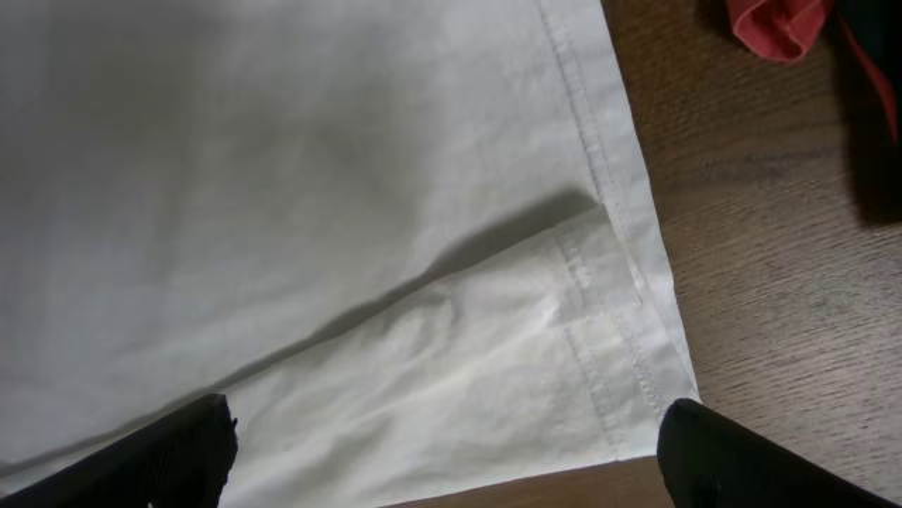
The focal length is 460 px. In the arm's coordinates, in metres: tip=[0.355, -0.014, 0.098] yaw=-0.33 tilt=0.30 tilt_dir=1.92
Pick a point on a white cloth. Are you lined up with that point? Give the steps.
White cloth: at (274, 154)
Where the gripper would land: (495, 283)
Offset right in the image ≈ -0.103 m
Offset up in the image ≈ 0.054 m
Image right, in the arm's axes = (cos(yaw), sin(yaw)) = (cos(-0.33), sin(-0.33)) = (0.946, -0.324)
Image up, in the arm's axes = (-sin(yaw), cos(yaw)) = (0.324, 0.946)
Move = offset right × image right + offset up × image up = -0.103 × (0.946, -0.324) + 0.054 × (0.324, 0.946) = (-0.080, 0.084) m
New position = tip + move = (0.355, -0.014) + (-0.080, 0.084) = (0.275, 0.070) m
Distance to move = √((-0.080)² + 0.084²) = 0.116 m
Lined up (within 0.02 m)? 0.116 ≥ 0.02, so no
